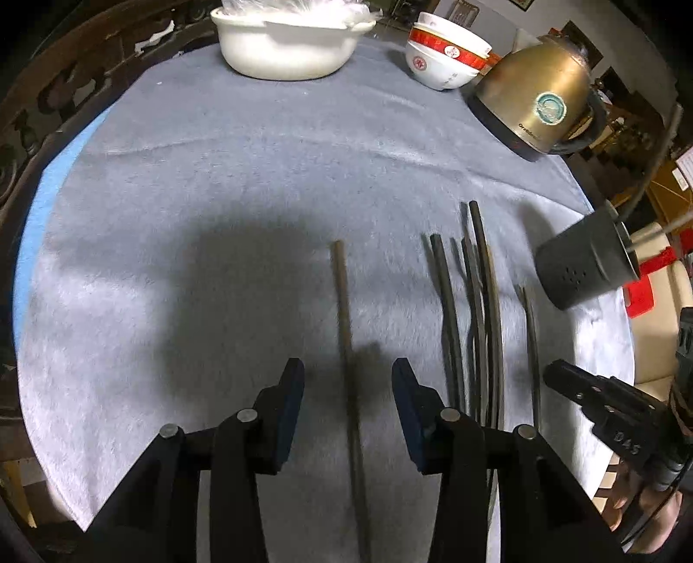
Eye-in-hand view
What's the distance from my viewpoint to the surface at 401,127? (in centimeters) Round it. roughly 22 cm
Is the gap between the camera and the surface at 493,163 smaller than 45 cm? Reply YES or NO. YES
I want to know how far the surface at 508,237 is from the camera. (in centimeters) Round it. roughly 21 cm
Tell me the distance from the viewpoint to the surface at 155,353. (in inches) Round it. roughly 4 in
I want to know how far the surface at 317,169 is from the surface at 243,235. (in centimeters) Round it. roughly 8 cm
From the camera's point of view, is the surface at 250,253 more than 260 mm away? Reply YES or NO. NO
